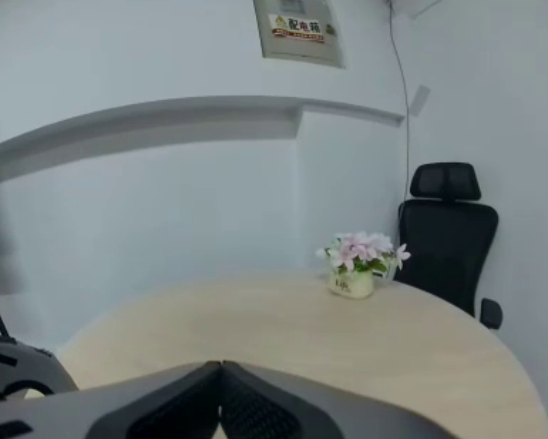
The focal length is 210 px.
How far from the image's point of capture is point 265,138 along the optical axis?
1065 millimetres

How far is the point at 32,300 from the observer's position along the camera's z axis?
675mm

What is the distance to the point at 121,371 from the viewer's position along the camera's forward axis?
25.0 centimetres

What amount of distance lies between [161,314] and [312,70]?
1.17 meters

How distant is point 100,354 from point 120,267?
2.368 ft

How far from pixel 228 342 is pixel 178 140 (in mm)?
908

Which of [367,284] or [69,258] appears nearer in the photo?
[367,284]

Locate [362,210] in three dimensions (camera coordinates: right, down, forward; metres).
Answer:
(0.471, -0.056, 1.169)

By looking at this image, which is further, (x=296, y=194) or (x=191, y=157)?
(x=296, y=194)

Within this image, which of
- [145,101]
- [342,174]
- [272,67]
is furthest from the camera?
[342,174]

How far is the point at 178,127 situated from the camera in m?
0.93

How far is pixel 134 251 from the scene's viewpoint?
888 millimetres

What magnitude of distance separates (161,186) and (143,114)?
35.6 cm

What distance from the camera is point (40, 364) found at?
0.07 metres

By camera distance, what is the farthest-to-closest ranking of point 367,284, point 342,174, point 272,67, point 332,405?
point 342,174
point 272,67
point 367,284
point 332,405

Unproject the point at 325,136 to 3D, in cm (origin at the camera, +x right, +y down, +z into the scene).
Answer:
(25.6, -40.5, 106.7)

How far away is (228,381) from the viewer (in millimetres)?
83

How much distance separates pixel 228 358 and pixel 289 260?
84.4 cm

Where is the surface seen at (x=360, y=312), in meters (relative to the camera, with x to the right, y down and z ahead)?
(0.218, 0.216, 0.493)

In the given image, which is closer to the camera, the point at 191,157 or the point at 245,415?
the point at 245,415

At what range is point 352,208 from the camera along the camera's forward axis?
1.15 metres

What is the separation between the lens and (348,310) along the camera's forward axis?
50.8 cm

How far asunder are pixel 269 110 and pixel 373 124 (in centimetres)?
56.2
